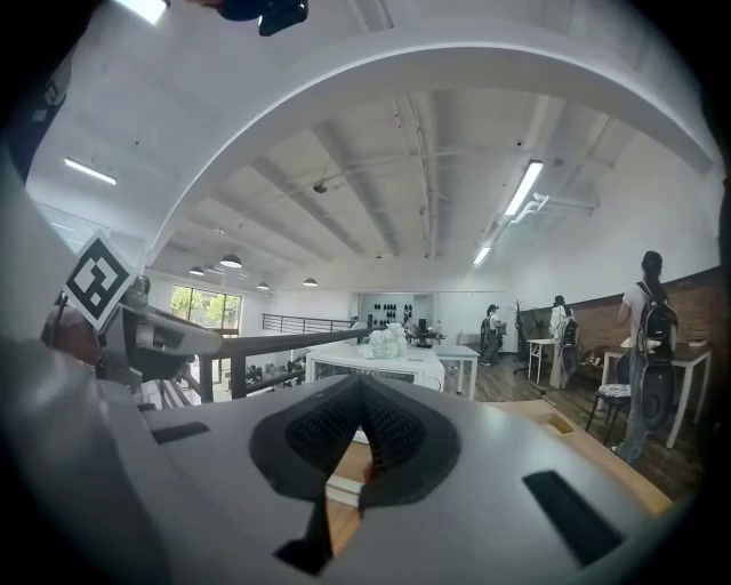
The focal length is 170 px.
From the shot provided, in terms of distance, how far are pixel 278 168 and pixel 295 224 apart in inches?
79.41

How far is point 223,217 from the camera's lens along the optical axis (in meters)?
3.837

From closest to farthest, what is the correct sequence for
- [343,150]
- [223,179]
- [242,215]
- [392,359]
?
1. [392,359]
2. [223,179]
3. [343,150]
4. [242,215]

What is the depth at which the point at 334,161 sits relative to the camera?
7.737 ft

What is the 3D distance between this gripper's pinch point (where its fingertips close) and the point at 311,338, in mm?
1072

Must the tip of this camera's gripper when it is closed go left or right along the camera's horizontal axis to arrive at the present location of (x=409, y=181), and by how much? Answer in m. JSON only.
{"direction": "right", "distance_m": 0.873}

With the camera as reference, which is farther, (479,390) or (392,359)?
(479,390)

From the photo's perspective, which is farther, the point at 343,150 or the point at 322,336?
the point at 343,150

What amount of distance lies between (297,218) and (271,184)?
1356mm

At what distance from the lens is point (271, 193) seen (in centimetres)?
335.7

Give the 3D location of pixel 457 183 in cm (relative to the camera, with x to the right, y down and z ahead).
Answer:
(169.3, -189.4, 257.6)

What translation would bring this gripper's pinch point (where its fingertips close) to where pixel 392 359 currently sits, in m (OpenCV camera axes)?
(0.094, 0.158, 0.380)

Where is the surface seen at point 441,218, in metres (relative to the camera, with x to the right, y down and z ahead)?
(1.873, -1.675, 3.738)

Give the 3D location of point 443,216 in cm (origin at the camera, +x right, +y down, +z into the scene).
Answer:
(188.6, -169.2, 363.6)

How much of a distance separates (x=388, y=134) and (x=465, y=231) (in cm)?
319.5

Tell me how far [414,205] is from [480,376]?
13.218 ft

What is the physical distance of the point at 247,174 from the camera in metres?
2.696

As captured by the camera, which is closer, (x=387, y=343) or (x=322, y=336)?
(x=387, y=343)

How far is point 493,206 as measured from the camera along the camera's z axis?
111.95 inches

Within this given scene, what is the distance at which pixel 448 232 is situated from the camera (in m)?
4.255

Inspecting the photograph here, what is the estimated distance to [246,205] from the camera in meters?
3.657

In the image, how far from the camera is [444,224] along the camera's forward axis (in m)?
3.943

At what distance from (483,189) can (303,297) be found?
655.8 cm

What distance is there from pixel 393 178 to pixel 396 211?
1.083 metres

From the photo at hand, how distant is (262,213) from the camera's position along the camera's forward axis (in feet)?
13.293

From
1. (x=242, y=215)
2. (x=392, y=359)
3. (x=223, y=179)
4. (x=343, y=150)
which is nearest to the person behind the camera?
(x=392, y=359)

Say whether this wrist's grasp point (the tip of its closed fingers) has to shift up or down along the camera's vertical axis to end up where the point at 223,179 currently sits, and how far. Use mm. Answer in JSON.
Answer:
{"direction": "up", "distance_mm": 973}
